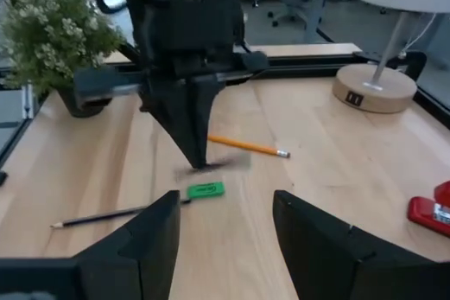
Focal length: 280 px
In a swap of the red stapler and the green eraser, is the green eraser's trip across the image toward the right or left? Right.
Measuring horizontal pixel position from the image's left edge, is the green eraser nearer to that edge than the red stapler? Yes.
